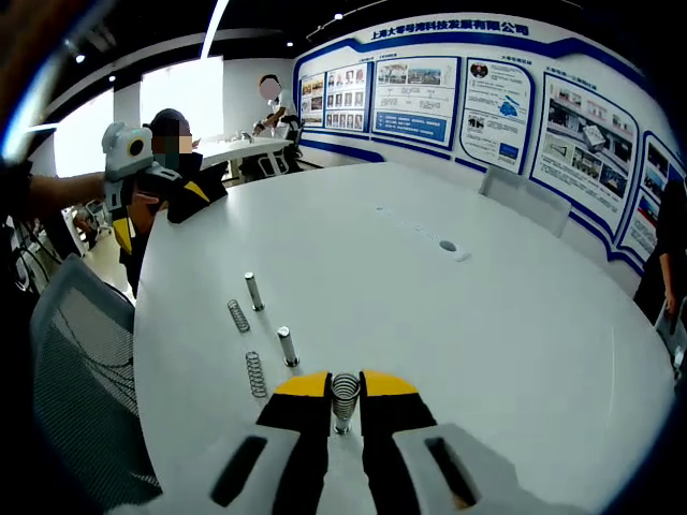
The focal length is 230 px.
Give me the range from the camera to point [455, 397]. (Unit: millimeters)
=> about 197 millimeters
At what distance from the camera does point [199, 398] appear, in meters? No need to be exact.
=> about 0.18 meters
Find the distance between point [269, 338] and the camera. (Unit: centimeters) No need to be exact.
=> about 26 centimeters
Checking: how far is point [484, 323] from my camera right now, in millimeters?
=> about 284 millimeters
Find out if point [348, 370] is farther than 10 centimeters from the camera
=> yes
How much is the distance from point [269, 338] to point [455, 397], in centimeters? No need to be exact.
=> about 23 centimeters
